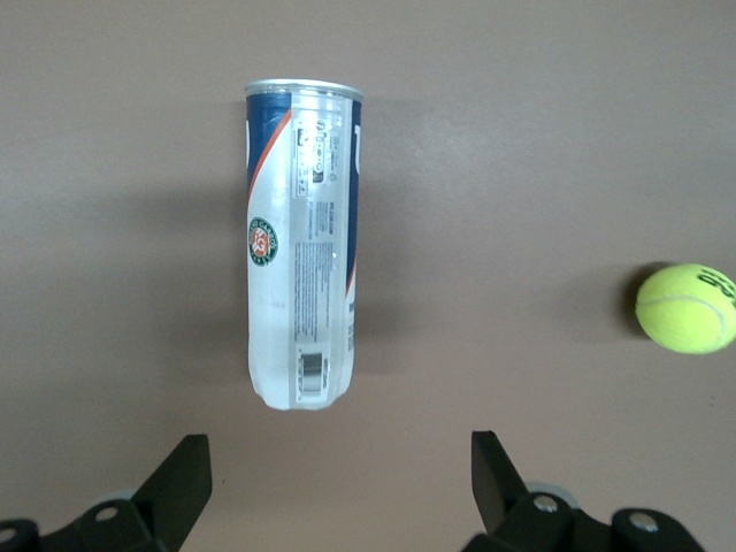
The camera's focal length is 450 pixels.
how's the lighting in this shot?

a bit dim, with soft shadows

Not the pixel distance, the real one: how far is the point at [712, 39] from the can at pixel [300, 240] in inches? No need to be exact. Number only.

13

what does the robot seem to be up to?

probably getting ready to grab something

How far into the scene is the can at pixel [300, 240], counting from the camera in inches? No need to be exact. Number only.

11

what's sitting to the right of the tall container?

a yellow-green tennis ball is off to the right of it.

